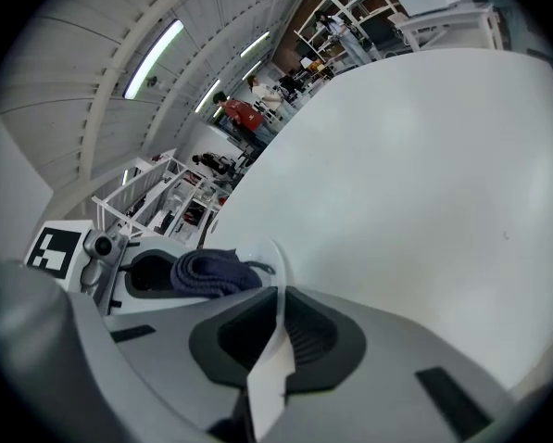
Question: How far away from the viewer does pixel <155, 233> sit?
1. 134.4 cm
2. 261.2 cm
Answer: 1

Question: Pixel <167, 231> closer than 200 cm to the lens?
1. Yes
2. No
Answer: 1

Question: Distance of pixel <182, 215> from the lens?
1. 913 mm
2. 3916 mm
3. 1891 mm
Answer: 3

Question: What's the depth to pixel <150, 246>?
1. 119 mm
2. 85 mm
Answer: 1

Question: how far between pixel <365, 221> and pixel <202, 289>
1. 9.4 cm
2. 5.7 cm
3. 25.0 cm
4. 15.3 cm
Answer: 4

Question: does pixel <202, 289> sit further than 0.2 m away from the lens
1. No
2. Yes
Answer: 1

